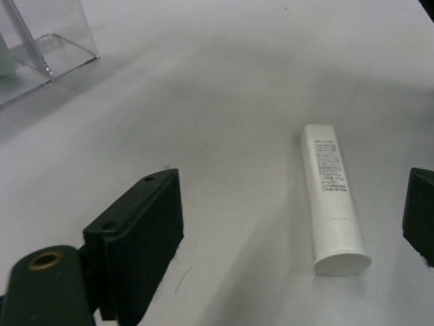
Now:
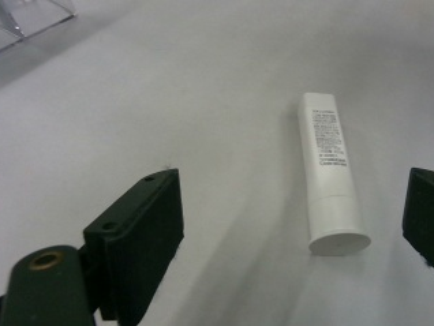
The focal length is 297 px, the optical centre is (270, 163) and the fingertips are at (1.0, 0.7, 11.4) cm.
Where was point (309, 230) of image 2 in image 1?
[313, 251]
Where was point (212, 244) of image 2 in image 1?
[223, 266]
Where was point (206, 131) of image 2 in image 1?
[216, 159]
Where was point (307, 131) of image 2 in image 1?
[310, 160]
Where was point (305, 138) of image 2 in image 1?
[308, 166]
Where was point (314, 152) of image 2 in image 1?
[317, 178]
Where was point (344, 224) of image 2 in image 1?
[346, 245]
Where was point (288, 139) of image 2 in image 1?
[292, 167]
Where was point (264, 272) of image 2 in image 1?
[272, 292]
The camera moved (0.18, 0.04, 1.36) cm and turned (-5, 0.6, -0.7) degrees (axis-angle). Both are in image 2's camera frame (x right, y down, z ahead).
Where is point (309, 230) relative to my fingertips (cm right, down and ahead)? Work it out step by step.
Same point in image 1: (313, 251)
Lens distortion: small
With the camera's turn undone = (313, 251) rotated by (5, -0.6, 0.7) degrees = (308, 224)
Disparity in y = 224 − 230 = -6 px, too small to triangulate
Depth ≈ 13.2 cm
Right of the camera = (x − centre x) × depth / focal length = (309 − 270) × 13.2 / 297 = 1.7 cm
Down from the camera = (y − centre y) × depth / focal length = (230 − 163) × 13.2 / 297 = 3.0 cm
From the fingertips = (right, down, depth) − fingertips = (1.7, 3.0, 13.2) − (1.0, 0.7, 11.4) = (0.7, 2.3, 1.8) cm
Between the fingers? no
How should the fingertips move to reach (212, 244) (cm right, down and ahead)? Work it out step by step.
Same point in image 1: (223, 266)
Lens distortion: small
With the camera's turn undone = (223, 266) rotated by (5, -0.6, 0.7) degrees = (220, 237)
Disparity in x = 220 − 212 = 8 px, too small to triangulate
Depth ≈ 13.5 cm
Right of the camera = (x − centre x) × depth / focal length = (212 − 270) × 13.5 / 297 = -2.6 cm
Down from the camera = (y − centre y) × depth / focal length = (244 − 163) × 13.5 / 297 = 3.7 cm
From the fingertips = (right, down, depth) − fingertips = (-2.6, 3.7, 13.5) − (1.0, 0.7, 11.4) = (-3.6, 3.0, 2.1) cm
Between the fingers? no
